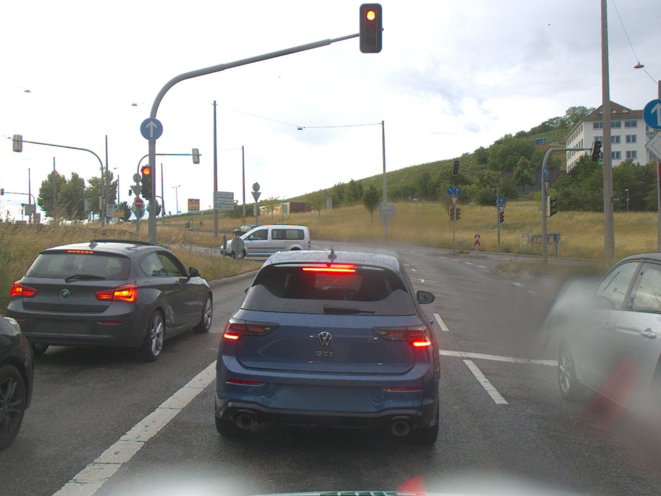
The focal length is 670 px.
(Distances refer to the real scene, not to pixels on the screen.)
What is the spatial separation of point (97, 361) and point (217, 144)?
52.0 metres

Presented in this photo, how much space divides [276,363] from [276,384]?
0.46ft

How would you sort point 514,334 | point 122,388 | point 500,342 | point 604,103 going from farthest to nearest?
point 604,103
point 514,334
point 500,342
point 122,388

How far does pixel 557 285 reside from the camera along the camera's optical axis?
23411 mm

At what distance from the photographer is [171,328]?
359 inches

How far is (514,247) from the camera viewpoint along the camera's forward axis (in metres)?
52.4

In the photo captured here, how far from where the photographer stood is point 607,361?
5977 mm

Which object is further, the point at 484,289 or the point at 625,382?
the point at 484,289

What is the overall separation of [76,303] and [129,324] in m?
0.68

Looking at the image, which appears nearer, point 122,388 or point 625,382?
point 625,382

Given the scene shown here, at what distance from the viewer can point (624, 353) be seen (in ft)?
18.4

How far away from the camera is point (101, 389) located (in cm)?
718

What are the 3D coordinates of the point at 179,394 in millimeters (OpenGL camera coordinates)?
(-1506, -1389, -6688)

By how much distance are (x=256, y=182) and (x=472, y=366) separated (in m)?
39.9

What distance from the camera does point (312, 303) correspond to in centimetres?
488

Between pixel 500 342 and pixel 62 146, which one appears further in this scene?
pixel 62 146

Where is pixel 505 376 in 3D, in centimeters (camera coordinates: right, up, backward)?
(210, -147, -799)

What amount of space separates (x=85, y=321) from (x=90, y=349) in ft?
4.80

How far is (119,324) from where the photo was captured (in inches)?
308

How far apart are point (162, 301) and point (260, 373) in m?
3.95

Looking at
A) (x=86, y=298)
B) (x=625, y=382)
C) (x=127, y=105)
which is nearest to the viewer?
(x=625, y=382)

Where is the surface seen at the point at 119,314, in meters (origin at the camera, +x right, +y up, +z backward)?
(-2.46, -0.74, -7.81)

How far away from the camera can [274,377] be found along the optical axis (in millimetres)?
4675
